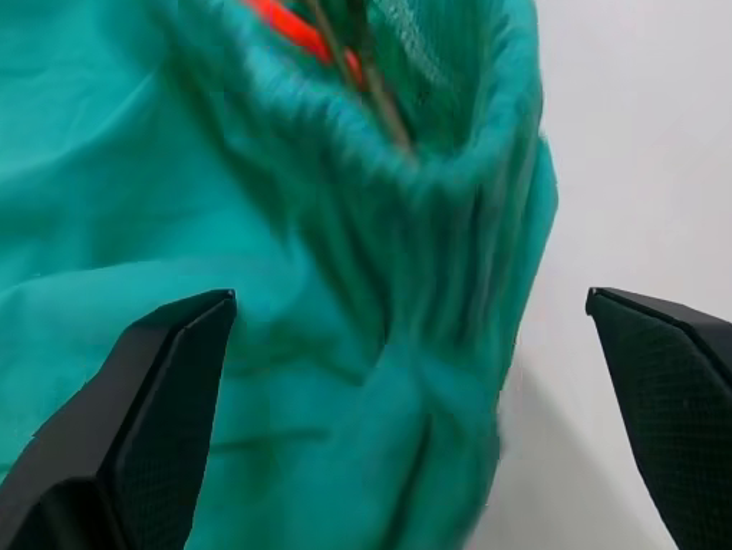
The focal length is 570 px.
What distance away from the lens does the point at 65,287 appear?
11.6 cm

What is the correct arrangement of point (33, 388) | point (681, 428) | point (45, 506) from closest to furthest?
point (45, 506)
point (681, 428)
point (33, 388)

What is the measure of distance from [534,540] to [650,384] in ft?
0.18

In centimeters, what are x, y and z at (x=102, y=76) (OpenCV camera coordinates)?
(-6.7, -5.0, 14.0)

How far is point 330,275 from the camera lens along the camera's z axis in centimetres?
11.2

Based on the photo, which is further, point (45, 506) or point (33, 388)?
point (33, 388)

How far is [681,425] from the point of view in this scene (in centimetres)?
7.8

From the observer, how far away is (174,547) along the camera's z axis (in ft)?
0.25

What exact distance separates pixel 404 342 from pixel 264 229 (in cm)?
4.4

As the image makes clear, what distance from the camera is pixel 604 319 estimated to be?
10.1 centimetres

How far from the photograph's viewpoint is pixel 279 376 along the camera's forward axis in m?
0.11

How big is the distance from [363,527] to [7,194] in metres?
0.11

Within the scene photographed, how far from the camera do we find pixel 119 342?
0.251 feet

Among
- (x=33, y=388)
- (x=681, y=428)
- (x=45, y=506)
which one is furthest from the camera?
(x=33, y=388)

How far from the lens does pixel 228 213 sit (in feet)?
0.43

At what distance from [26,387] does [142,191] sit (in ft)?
0.16

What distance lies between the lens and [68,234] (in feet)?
0.41

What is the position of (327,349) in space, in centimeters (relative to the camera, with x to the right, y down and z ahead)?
(-0.7, 1.5, 11.2)

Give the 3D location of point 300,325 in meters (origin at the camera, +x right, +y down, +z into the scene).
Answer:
(-0.013, 0.010, 0.112)

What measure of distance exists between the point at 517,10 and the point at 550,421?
0.283 ft

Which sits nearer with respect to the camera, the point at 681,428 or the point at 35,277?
the point at 681,428

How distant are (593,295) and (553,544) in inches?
2.32

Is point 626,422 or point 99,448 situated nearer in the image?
point 99,448
